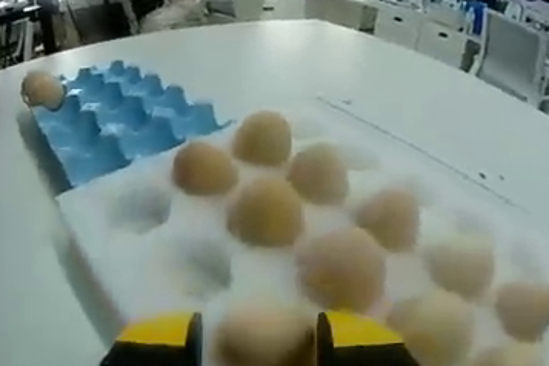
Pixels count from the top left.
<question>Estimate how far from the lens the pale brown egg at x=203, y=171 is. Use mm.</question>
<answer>~190 millimetres</answer>
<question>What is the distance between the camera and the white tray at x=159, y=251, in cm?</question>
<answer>~15.1 centimetres</answer>
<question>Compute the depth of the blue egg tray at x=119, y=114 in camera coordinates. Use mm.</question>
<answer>~270 millimetres</answer>
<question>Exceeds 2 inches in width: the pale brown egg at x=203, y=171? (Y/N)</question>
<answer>N</answer>
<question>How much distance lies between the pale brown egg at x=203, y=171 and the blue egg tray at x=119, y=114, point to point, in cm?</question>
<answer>~13.1 centimetres</answer>
